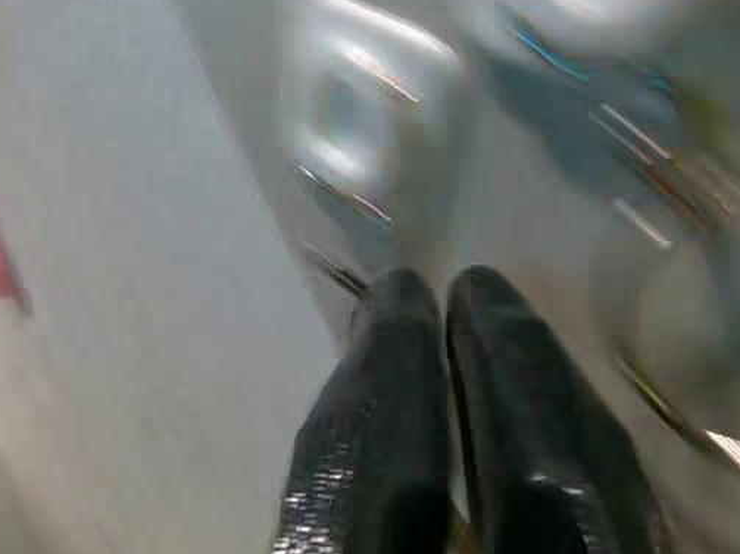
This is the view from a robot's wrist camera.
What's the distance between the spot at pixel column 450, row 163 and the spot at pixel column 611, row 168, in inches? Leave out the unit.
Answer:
1.2
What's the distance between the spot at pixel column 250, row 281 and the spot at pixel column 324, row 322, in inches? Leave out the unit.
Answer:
1.5
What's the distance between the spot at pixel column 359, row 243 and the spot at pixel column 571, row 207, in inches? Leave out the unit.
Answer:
2.2
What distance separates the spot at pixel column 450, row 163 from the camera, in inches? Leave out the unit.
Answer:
4.1
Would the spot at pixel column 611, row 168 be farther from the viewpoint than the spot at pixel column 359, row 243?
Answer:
No.
